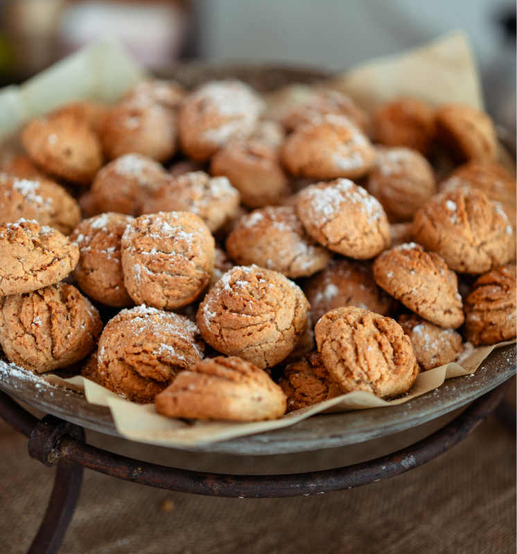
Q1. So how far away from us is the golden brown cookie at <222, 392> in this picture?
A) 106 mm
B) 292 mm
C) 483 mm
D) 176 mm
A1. B) 292 mm

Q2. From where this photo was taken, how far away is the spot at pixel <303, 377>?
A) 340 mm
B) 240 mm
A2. A) 340 mm

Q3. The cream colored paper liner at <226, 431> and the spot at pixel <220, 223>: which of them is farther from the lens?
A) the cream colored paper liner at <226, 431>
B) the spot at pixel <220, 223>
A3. B) the spot at pixel <220, 223>

